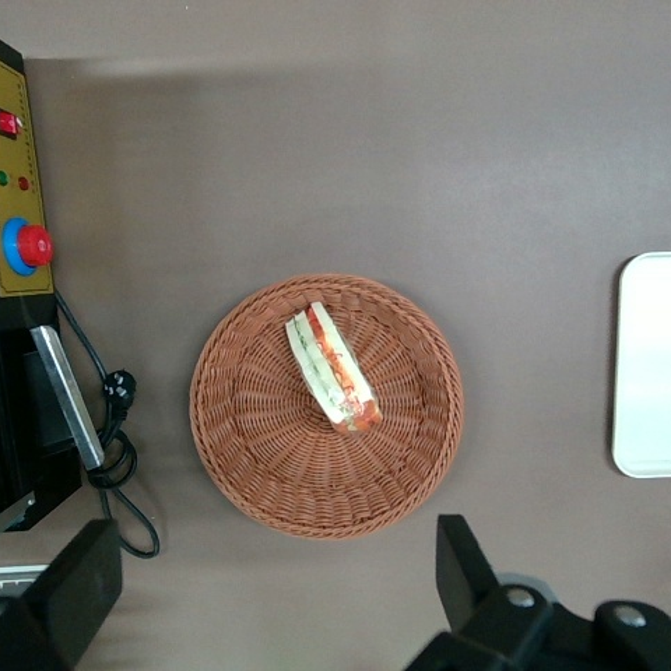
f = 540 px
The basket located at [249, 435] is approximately 0.293 m in width.
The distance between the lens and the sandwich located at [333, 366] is 0.525 m.
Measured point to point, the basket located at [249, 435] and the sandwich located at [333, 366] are 0.165 m apart.
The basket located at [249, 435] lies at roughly 0.627 m from the camera.
